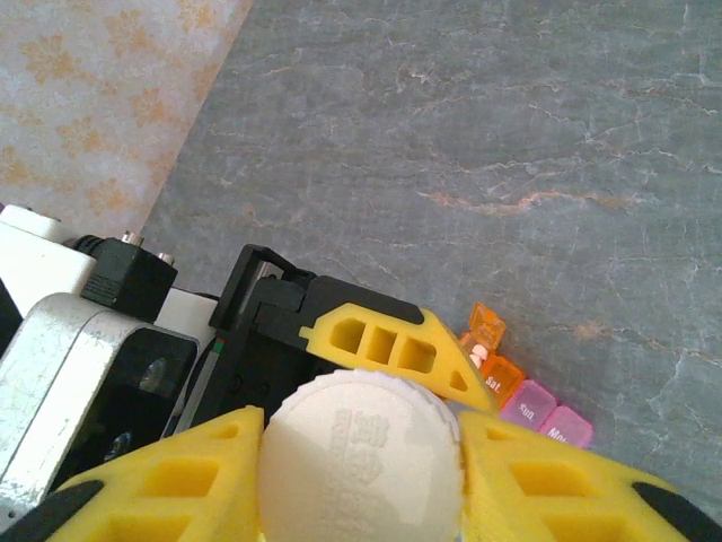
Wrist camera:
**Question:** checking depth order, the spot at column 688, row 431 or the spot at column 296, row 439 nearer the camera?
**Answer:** the spot at column 296, row 439

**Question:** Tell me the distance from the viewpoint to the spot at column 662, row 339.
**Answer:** 0.308 m

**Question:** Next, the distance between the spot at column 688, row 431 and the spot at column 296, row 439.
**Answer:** 0.324 m

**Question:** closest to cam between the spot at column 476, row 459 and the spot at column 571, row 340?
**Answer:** the spot at column 476, row 459

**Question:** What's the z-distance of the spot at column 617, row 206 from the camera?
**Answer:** 0.333 m

